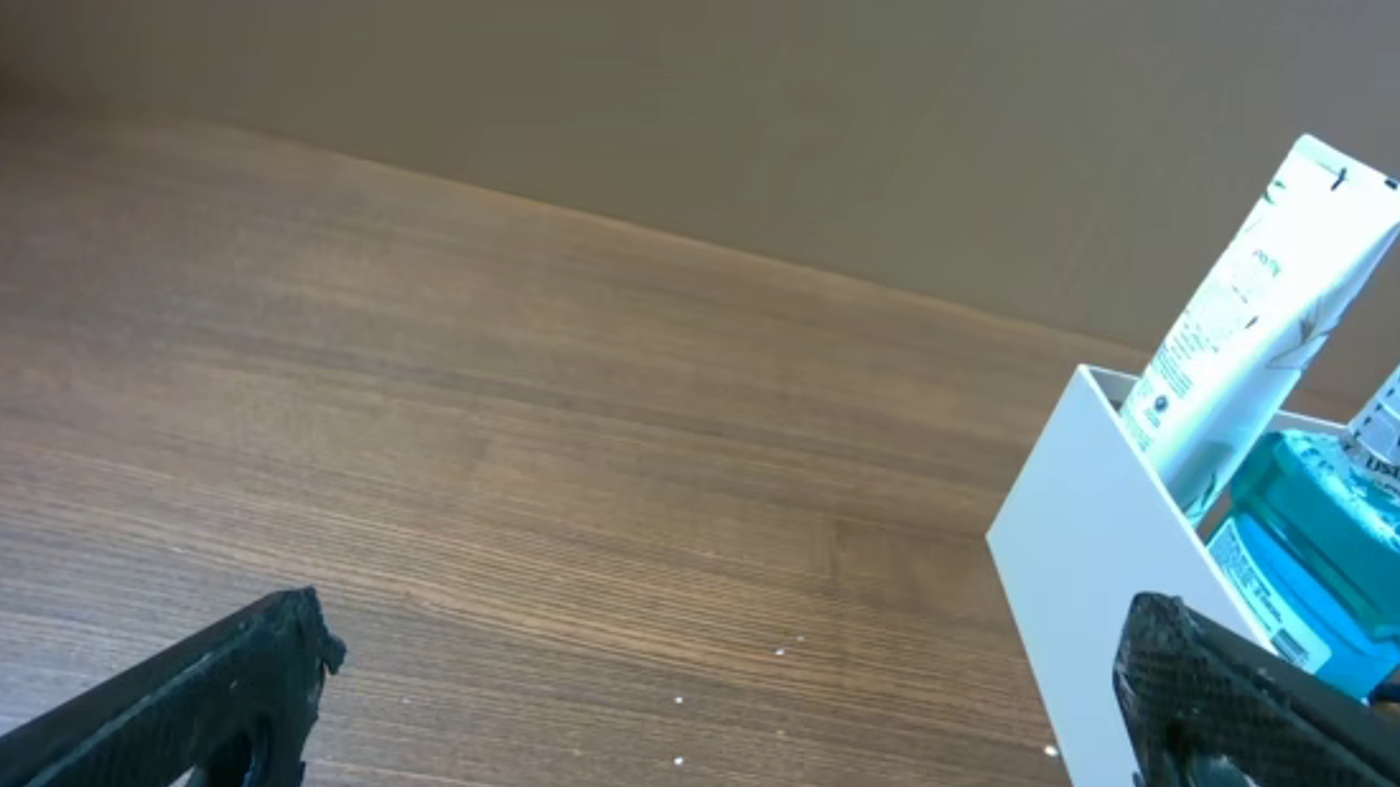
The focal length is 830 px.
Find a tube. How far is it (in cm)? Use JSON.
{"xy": [1286, 278], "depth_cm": 28.2}
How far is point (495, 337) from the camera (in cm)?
44.9
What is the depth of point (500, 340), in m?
0.447
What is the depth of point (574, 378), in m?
0.433
